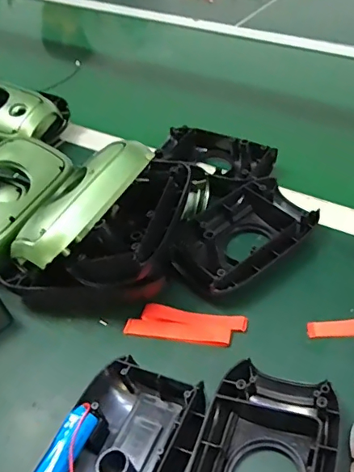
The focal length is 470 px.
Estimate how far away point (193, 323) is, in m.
0.440
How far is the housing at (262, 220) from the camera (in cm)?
50.1
